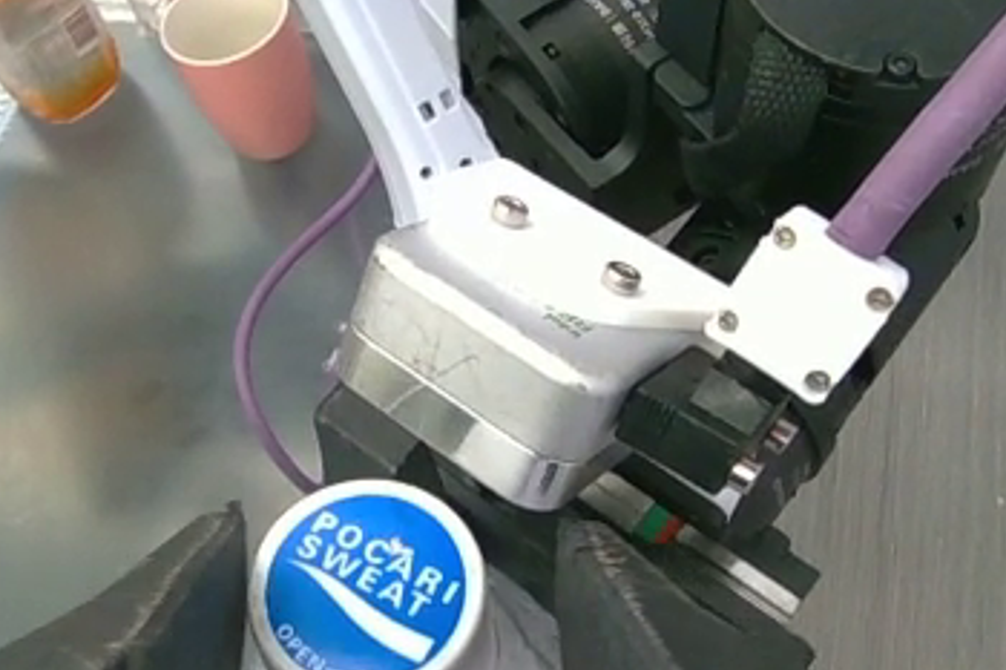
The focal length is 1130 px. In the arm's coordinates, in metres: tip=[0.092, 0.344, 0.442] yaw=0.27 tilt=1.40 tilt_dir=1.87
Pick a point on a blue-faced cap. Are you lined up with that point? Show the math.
Blue-faced cap: at (363, 588)
Spot straight below the gripper: (396, 540)
Offset right in the image ≈ -0.001 m
Offset up in the image ≈ -0.012 m
Image right, in the arm's axes = (cos(yaw), sin(yaw)) = (cos(0.27), sin(0.27)) = (0.964, 0.267)
Image up, in the arm's axes = (-sin(yaw), cos(yaw)) = (-0.267, 0.964)
Move = offset right × image right + offset up × image up = -0.001 × (0.964, 0.267) + (-0.012) × (-0.267, 0.964) = (0.002, -0.012) m
New position = tip + move = (0.092, 0.344) + (0.002, -0.012) = (0.094, 0.332) m
Distance to move = √(0.002² + (-0.012)²) = 0.012 m
Lined up (within 0.02 m)? 0.012 < 0.02, so yes
